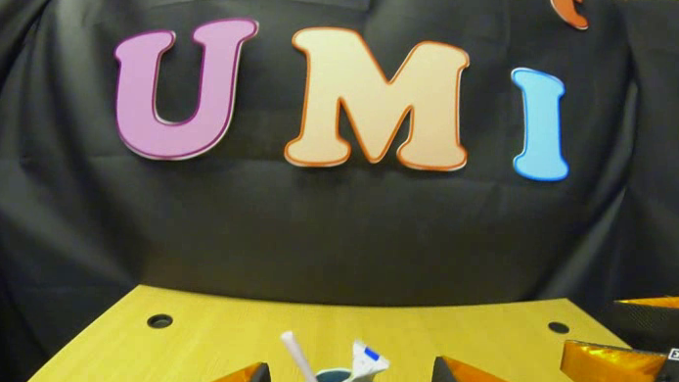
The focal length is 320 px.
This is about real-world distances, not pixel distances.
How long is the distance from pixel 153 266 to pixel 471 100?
76.2cm

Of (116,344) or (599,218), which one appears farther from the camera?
(599,218)

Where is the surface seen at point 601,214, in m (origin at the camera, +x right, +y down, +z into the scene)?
(0.681, 0.040, 0.606)

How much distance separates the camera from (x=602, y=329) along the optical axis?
467 mm

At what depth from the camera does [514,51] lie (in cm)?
54.2

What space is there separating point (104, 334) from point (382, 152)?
654 millimetres

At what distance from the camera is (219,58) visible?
0.509m

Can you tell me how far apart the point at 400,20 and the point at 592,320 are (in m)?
0.877

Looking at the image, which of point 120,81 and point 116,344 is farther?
point 120,81

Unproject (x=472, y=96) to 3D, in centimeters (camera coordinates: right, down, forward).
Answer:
(25.4, -21.8, 55.1)

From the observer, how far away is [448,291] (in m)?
0.620

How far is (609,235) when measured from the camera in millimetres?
594

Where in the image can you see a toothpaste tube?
(361, 373)

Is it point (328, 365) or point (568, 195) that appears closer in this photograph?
point (328, 365)

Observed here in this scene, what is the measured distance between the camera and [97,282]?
0.556 m

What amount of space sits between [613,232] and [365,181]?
0.697 metres

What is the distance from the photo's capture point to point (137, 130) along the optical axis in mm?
517

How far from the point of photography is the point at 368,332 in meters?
0.524

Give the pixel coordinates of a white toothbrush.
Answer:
(303, 366)
